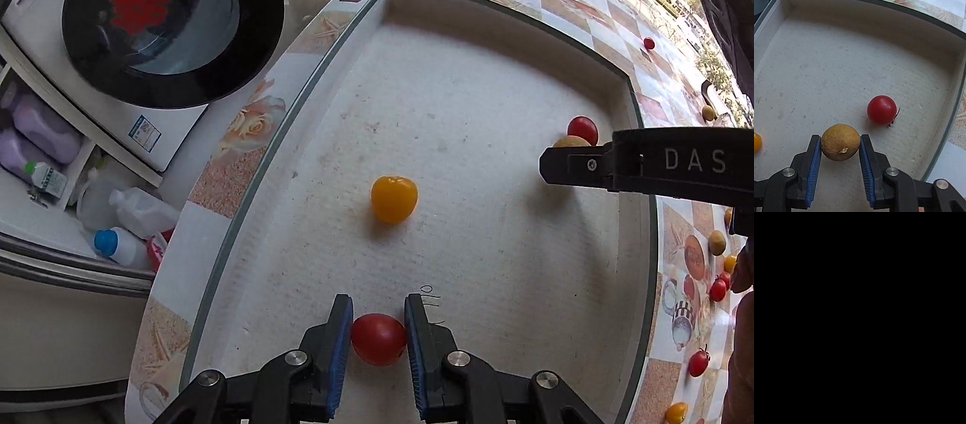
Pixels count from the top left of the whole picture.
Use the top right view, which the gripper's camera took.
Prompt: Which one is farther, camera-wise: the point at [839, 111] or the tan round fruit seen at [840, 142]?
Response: the point at [839, 111]

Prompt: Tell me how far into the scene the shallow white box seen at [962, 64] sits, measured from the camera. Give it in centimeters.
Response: I'd say 11.1 centimeters.

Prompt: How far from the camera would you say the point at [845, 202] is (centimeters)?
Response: 13.4 centimeters.

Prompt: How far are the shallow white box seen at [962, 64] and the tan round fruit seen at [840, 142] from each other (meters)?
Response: It comes to 0.108 meters.

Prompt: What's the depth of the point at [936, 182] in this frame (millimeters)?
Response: Looks like 73 millimeters.

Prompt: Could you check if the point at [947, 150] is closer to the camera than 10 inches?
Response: Yes.

